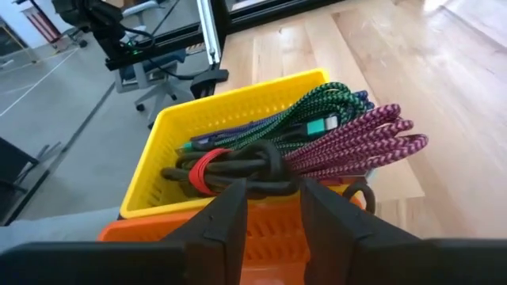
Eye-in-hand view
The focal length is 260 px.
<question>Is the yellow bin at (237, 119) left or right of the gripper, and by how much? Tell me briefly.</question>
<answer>Probably 1 in to the left.</answer>
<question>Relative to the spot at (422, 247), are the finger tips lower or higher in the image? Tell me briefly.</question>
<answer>In the image, the finger tips appear higher than the spot at (422, 247).</answer>
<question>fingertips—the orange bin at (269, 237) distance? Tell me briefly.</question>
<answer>The gap is 2 in.</answer>
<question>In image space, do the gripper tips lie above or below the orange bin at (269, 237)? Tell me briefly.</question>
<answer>The gripper tips appear above the orange bin at (269, 237) in the shot.</answer>
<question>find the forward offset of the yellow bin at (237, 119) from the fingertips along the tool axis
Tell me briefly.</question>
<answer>5 in along the approach axis.</answer>
